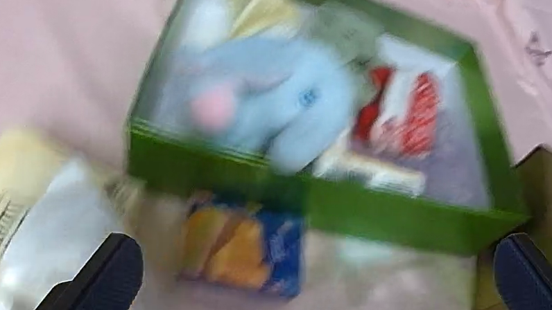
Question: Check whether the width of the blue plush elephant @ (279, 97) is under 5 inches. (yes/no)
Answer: yes

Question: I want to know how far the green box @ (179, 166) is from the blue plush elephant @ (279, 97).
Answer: Roughly 2.7 inches.

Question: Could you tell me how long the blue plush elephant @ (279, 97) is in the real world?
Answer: Somewhere around 3.6 inches.

